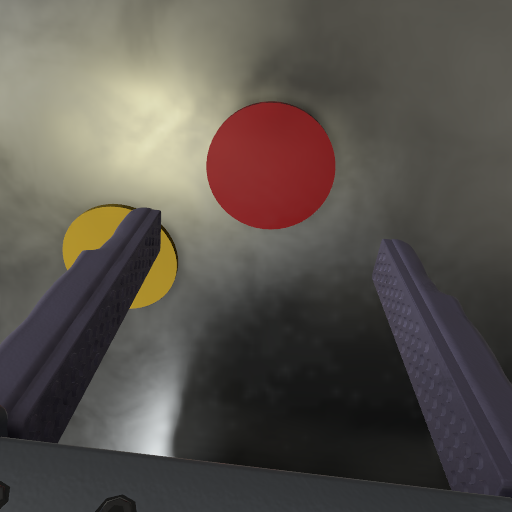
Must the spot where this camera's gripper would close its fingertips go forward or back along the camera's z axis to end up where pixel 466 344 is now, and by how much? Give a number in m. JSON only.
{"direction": "back", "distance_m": 0.059}

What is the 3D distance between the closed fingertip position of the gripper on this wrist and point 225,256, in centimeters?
13.2

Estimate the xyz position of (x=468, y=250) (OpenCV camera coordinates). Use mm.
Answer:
(137, -4, 288)

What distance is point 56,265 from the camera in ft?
1.01

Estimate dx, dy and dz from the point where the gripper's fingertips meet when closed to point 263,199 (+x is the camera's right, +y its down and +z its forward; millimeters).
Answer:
(0, -30, 102)

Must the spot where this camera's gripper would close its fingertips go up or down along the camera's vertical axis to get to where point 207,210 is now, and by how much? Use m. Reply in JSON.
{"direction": "up", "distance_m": 0.024}

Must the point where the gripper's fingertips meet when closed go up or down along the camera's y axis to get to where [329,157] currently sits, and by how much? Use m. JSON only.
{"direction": "up", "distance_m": 0.052}

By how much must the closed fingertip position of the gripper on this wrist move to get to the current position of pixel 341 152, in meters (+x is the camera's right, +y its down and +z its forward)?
(0.045, -0.056, 0.095)

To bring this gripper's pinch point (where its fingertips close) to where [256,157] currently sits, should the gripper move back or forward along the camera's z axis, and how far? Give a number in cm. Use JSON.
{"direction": "forward", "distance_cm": 9.1}

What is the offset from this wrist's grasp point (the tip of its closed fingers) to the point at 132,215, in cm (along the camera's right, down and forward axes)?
(-4.8, -1.0, -1.3)

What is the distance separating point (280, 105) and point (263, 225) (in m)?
0.07

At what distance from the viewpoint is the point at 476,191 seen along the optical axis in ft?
0.89

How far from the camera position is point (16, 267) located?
30.9cm

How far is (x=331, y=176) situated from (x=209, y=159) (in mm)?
72

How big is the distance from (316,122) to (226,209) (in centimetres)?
7.4

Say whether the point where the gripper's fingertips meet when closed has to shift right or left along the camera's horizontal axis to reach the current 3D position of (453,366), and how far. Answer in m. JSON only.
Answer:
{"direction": "right", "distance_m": 0.040}

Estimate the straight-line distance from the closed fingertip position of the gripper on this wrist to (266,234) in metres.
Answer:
0.12

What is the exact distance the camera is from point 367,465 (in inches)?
15.06

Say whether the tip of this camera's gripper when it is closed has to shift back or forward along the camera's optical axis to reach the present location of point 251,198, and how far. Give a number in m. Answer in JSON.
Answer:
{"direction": "forward", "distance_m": 0.102}

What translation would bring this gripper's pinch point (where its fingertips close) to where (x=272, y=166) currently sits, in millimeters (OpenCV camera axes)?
(5, -48, 93)
